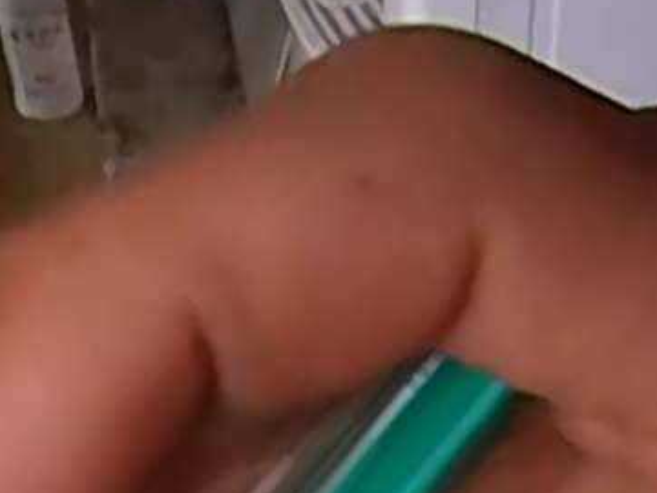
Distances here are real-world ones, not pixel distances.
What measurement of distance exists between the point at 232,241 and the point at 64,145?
1.101m

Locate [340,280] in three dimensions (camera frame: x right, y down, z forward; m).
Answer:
(0.001, 0.002, 0.079)

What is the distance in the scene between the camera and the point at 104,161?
1091 mm

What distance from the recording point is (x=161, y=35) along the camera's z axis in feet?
4.107

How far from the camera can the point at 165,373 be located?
76mm

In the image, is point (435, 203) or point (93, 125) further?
point (93, 125)

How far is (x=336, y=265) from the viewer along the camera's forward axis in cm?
7.9

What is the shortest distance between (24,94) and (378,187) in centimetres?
118.2

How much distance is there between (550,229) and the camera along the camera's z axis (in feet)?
0.275

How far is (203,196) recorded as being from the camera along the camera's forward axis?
7.7cm

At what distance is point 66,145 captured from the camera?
1153 mm

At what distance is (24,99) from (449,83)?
117.6 centimetres

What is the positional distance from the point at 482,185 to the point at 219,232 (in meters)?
0.017

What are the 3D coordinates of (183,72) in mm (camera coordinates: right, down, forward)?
(-117, -141, 1125)

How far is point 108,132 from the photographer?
42.96 inches

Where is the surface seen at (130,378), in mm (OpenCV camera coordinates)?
(-11, 7, 75)

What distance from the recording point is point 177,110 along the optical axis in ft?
3.481
